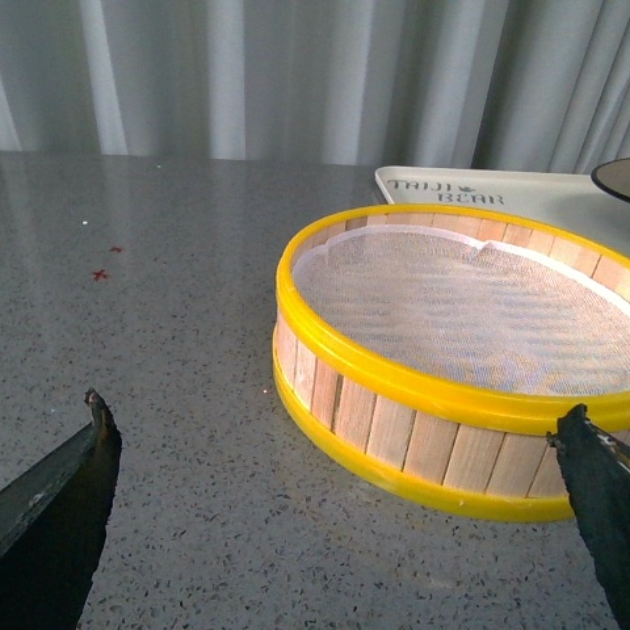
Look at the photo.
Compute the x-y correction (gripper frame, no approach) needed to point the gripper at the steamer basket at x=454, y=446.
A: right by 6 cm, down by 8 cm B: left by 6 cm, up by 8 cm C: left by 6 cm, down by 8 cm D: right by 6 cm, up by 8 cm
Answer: A
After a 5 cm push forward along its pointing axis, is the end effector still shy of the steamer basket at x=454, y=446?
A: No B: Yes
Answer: B
